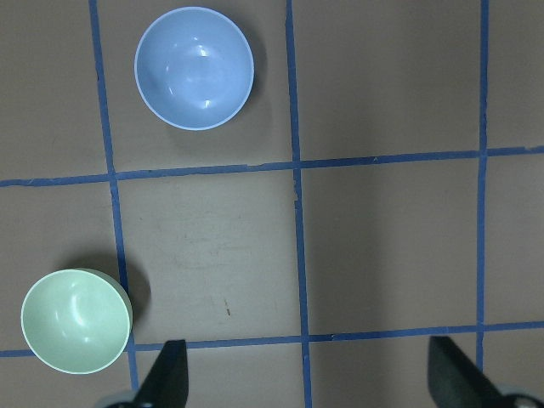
What is the depth value of the green bowl at <75, 321> in metres? -> 0.532m.
Grasp planning: width of the blue bowl at <193, 68> in metres? -> 0.133m.
Any idea how far the green bowl at <75, 321> is from the blue bowl at <193, 68> in metres? -> 0.370m.
Could you estimate how far the blue bowl at <193, 68> is from the camera in metres? -> 0.486m.
